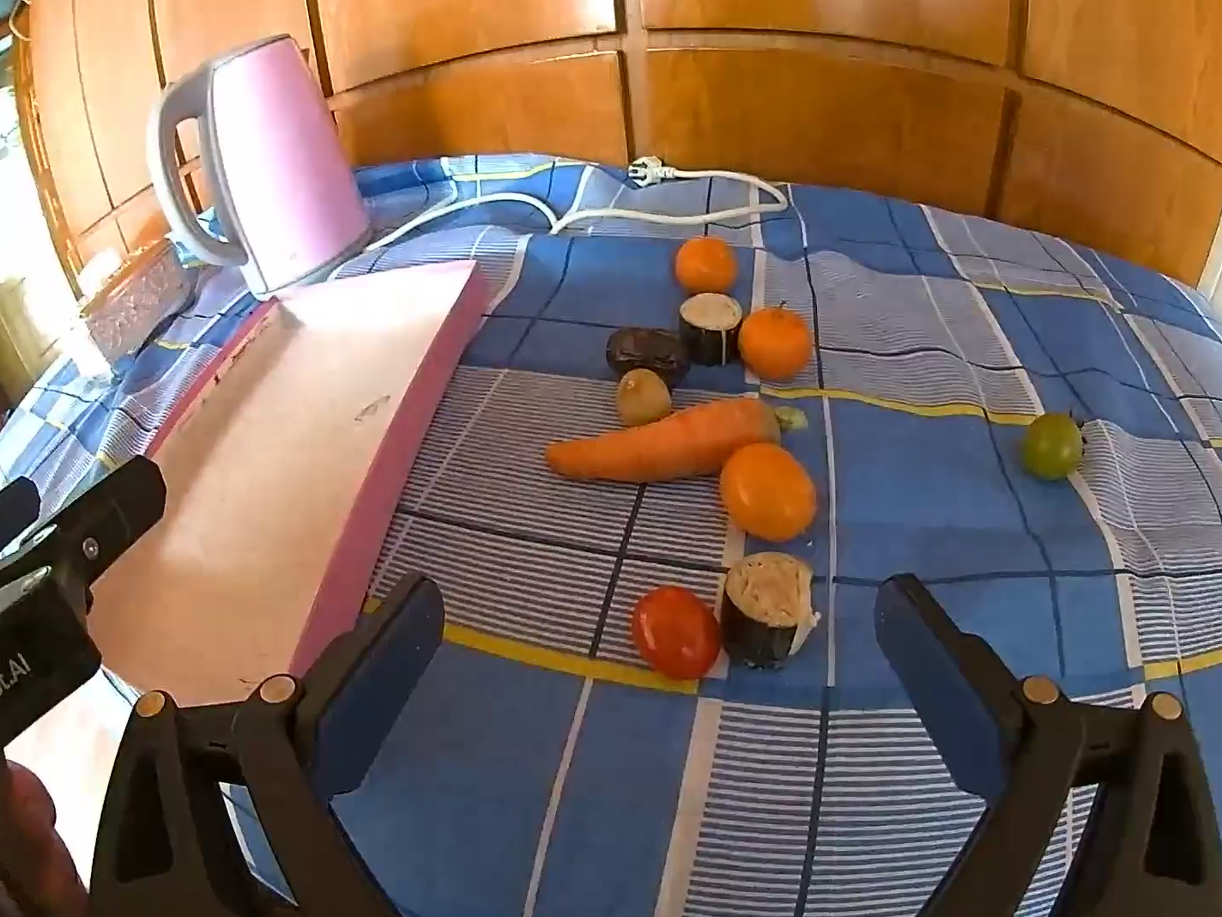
Advising a photographer using on-camera flash on two matching objects: which risks being underexposed, the pink kettle or the small orange at [767, 493]? The pink kettle.
To crop this photo so the pink kettle stays in but the carrot is cut off, which side should I trim from, right or left? Right.
Which sits closer to the frame's right border: the small orange at [767, 493] or the pink kettle? The small orange.
Using top-left origin pixel coordinates, which of the carrot or the tomato at [672, 624] has the minimum vertical coordinate? The carrot.
Assuming the tomato at [672, 624] and the pink kettle were identical in real size, which would cover more pixels, the tomato at [672, 624] or the pink kettle? The tomato.
